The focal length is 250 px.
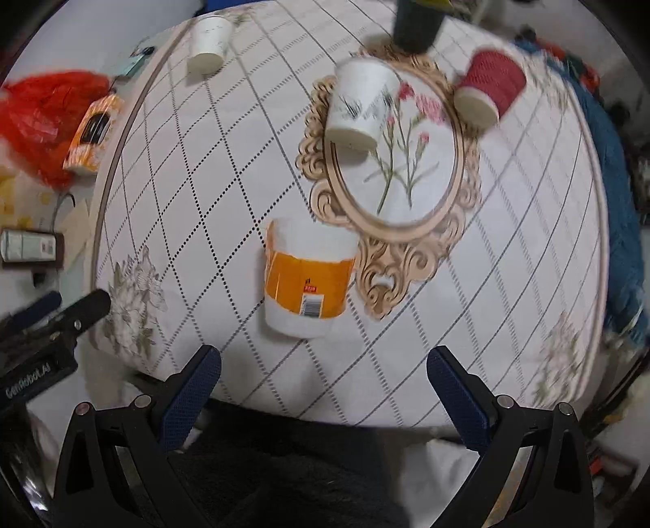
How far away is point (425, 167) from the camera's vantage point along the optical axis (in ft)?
0.786

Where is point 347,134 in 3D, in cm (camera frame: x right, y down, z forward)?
(2.3, -13.4, 21.2)

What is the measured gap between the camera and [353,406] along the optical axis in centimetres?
24.9

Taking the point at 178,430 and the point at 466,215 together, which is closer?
the point at 178,430

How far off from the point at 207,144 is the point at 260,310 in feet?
0.694

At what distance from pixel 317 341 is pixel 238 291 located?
9.9 centimetres

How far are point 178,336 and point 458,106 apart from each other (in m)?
0.447

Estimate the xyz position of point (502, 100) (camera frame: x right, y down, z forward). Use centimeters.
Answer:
(20.4, -20.0, 17.5)

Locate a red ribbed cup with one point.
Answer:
(487, 89)

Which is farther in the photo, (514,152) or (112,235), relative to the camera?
(112,235)

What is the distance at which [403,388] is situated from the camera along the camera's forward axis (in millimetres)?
246

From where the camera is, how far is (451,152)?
0.237m

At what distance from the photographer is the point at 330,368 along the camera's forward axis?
0.820 ft

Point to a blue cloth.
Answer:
(617, 182)

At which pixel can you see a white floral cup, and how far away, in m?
[361,106], 0.187 m

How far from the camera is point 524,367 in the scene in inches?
9.25

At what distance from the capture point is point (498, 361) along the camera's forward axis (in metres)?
0.238

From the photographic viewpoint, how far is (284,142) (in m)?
0.247

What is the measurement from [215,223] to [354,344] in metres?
0.198

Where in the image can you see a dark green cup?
(418, 20)
